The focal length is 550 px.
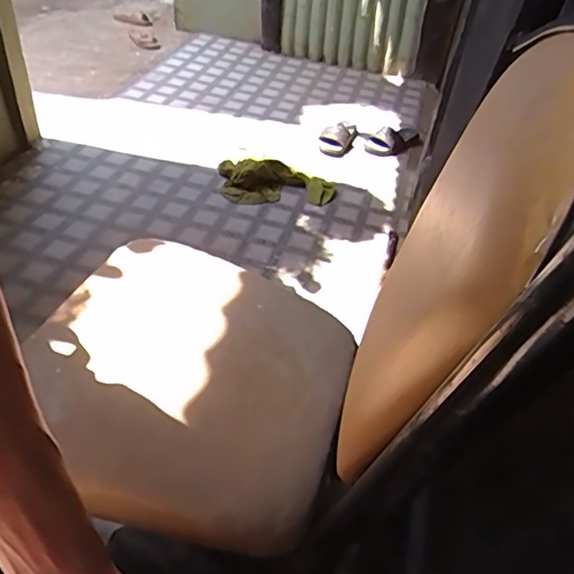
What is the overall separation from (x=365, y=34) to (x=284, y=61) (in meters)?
0.396

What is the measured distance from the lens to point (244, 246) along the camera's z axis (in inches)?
61.91

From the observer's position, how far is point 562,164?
26.4 centimetres

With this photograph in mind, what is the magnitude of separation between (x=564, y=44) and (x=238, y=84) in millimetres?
2149

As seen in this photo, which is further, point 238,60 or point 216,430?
point 238,60

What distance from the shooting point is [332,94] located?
7.724ft

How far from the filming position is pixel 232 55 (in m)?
2.564

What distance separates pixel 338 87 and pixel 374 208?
90.3 centimetres

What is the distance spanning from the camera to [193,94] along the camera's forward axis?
2218mm

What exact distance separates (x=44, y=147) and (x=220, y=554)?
1524 mm

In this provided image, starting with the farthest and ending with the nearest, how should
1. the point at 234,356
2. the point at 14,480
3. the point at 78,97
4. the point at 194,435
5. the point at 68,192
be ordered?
the point at 78,97 → the point at 68,192 → the point at 234,356 → the point at 194,435 → the point at 14,480

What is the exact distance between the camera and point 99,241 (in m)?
1.507

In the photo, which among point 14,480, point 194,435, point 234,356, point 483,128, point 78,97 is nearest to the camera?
point 14,480

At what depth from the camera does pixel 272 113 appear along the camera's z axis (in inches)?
88.32

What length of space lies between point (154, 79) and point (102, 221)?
3.238ft

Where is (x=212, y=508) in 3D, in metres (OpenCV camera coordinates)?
(-0.067, 0.199, 0.490)

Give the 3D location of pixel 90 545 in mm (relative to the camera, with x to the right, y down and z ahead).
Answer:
(-115, 151, 319)

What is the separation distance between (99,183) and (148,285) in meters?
1.160

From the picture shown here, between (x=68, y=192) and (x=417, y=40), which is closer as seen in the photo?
(x=68, y=192)

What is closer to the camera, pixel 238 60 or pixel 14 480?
pixel 14 480

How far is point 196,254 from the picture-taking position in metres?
0.743

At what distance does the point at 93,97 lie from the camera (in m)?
2.159

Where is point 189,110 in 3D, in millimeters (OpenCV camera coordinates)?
(-388, -703, 2166)
